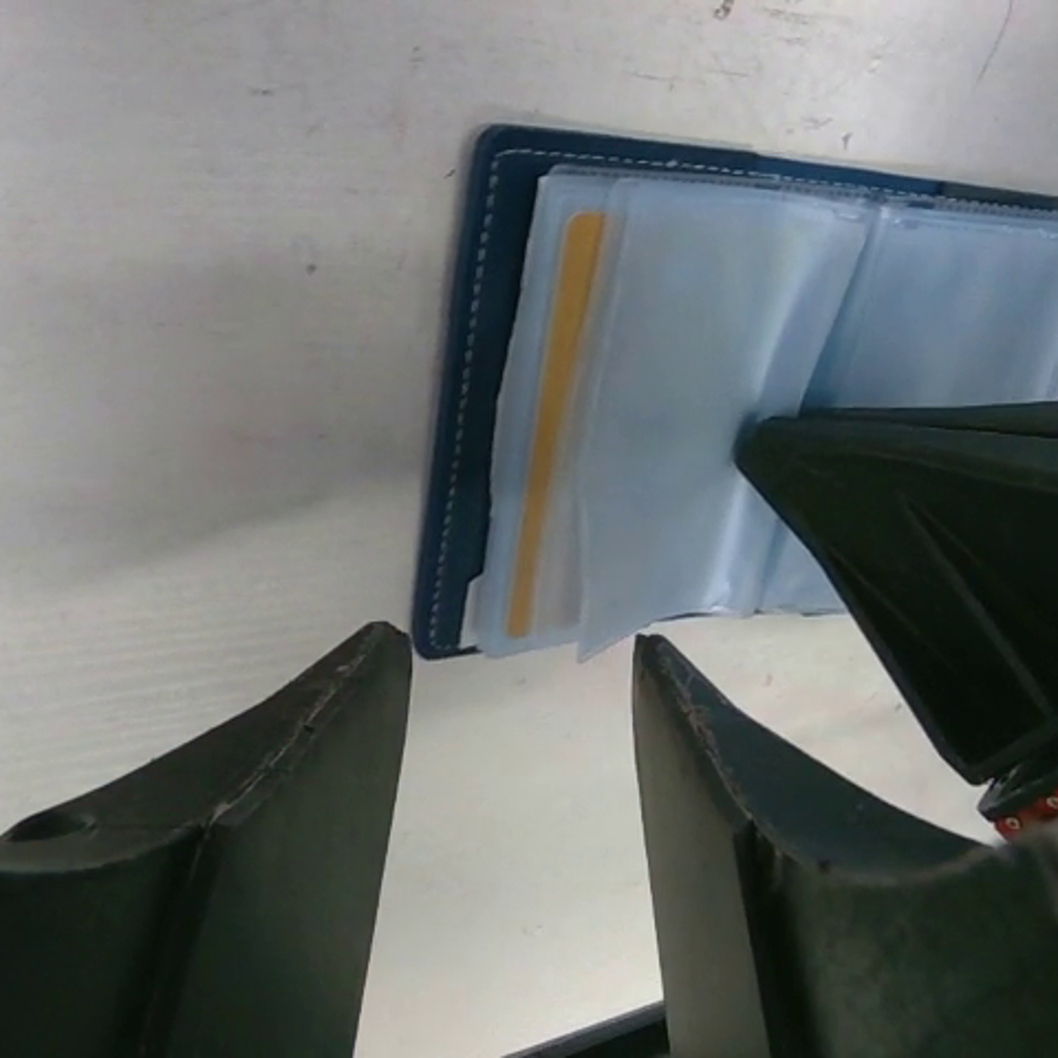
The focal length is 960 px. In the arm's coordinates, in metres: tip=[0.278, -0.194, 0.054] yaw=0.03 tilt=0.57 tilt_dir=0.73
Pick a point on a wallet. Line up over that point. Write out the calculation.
Wallet: pixel (706, 287)
Where the gripper would land: (419, 518)
Gap right in the image ≈ 0.059 m
Gap up in the image ≈ 0.039 m
Image right, in the arm's axes = (cos(yaw), sin(yaw)) = (cos(0.03), sin(0.03)) = (1.000, 0.030)
Image up, in the arm's axes = (-sin(yaw), cos(yaw)) = (-0.030, 1.000)
Move = gap right × image right + gap up × image up = 0.059 × (1.000, 0.030) + 0.039 × (-0.030, 1.000) = (0.058, 0.041) m
Target = tip + move = (0.278, -0.194) + (0.058, 0.041) = (0.336, -0.153) m
Distance to move = √(0.058² + 0.041²) = 0.071 m
Lined up already (within 0.02 m)? 0.071 ≥ 0.02, so no
